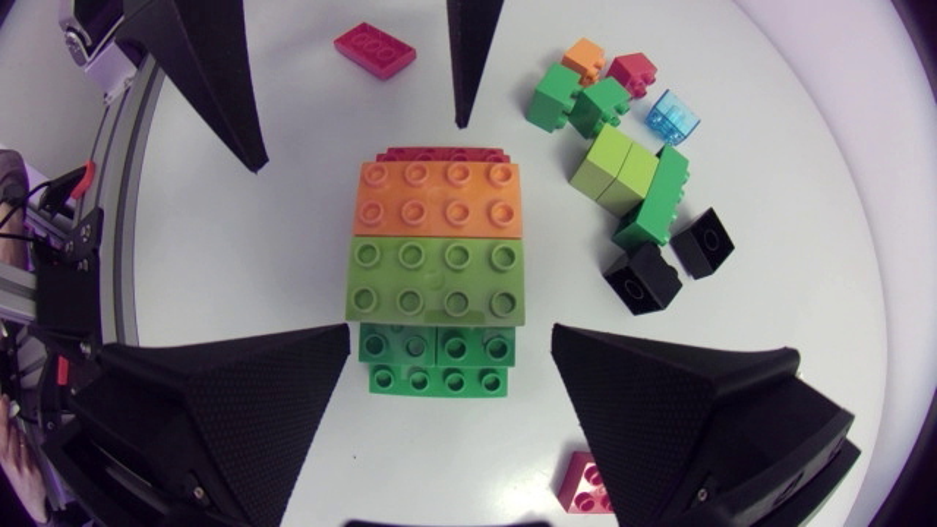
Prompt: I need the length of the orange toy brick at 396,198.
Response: 6.1 cm

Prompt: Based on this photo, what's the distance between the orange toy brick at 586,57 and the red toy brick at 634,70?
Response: 3.6 cm

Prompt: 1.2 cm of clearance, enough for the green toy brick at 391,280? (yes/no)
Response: no

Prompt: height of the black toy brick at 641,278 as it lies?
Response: 3.1 cm

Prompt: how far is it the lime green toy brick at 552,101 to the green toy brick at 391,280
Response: 13.6 cm

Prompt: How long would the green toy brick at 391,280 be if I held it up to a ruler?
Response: 6.1 cm

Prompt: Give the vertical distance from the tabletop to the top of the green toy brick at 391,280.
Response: 6.1 cm

